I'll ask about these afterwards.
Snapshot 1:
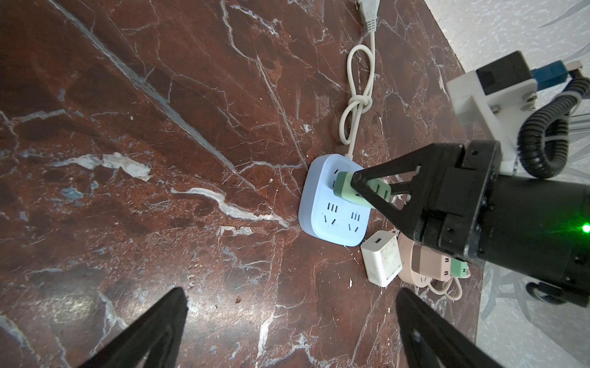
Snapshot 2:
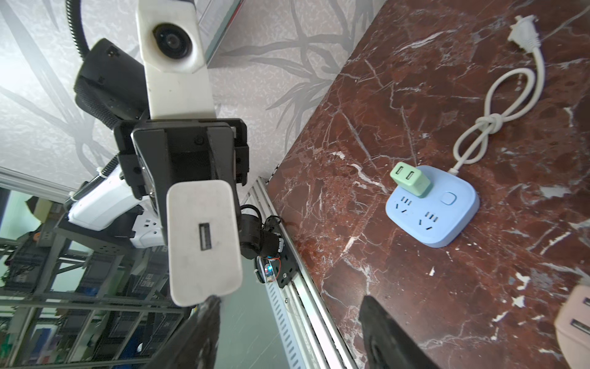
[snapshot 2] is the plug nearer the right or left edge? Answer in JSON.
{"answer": "left"}

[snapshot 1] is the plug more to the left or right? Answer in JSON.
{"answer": "right"}

